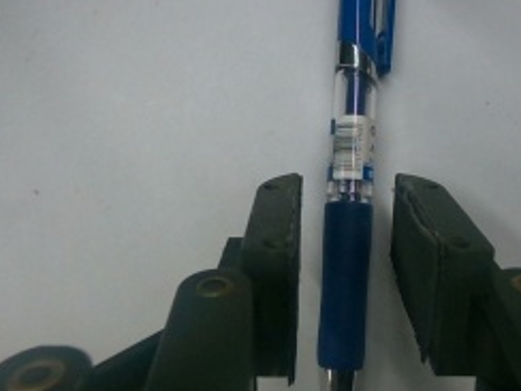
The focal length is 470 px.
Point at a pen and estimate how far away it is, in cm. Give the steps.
Position in the image: (374, 30)
Opposite edges: (326, 182), (371, 185)
Apparent size = sqrt((371 - 326)^2 + (185 - 182)^2) = 45 px
Real size: about 1.1 cm
Distance = focal length * real size / apparent size = 470 * 1.1 / 45 = 11.5 cm
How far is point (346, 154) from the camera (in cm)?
11.4
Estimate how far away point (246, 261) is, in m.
0.074
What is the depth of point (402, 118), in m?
0.123
